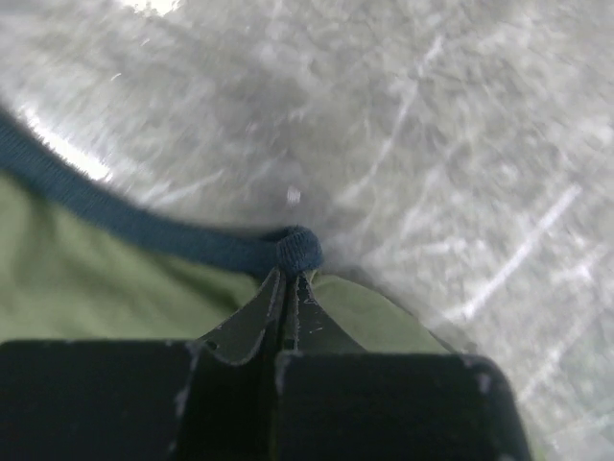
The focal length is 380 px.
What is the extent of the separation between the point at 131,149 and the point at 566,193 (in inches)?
9.24

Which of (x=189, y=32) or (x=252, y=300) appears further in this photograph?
(x=189, y=32)

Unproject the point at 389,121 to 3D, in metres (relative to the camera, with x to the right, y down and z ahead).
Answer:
(0.038, -0.051, 0.170)

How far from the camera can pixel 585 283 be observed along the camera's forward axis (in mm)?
263

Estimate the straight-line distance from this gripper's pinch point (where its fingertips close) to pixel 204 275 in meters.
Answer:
0.046

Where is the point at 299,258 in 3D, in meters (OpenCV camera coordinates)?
(-0.002, 0.011, 0.157)

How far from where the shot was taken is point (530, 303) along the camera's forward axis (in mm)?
255

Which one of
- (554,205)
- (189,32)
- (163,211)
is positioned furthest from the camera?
(554,205)

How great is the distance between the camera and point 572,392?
0.324 metres

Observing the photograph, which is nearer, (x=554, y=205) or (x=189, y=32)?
(x=189, y=32)

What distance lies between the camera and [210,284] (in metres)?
0.174

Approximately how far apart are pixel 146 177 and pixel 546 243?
9.17 inches

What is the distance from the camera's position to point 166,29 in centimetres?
13.3

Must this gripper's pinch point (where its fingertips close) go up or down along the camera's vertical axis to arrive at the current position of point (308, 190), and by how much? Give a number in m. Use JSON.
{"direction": "up", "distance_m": 0.037}

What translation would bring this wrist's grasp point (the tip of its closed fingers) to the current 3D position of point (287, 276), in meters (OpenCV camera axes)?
(-0.001, -0.001, -0.002)

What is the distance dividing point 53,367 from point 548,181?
0.244m

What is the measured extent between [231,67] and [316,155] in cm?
5.0

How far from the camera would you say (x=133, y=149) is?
0.481ft

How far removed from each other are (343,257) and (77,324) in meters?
0.126

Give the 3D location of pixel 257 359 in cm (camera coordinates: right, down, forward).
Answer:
(-0.8, 2.2, 6.6)

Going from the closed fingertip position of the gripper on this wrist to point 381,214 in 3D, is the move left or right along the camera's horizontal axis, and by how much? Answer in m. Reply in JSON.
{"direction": "right", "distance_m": 0.044}

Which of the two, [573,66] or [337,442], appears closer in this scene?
[337,442]

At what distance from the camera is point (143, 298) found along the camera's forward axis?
0.542ft

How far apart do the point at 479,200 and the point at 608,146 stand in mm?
86

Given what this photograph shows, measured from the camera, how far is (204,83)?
0.143 m

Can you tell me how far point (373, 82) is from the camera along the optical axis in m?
0.161

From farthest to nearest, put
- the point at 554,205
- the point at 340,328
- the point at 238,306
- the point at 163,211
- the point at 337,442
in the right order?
the point at 554,205 > the point at 238,306 > the point at 163,211 > the point at 340,328 > the point at 337,442
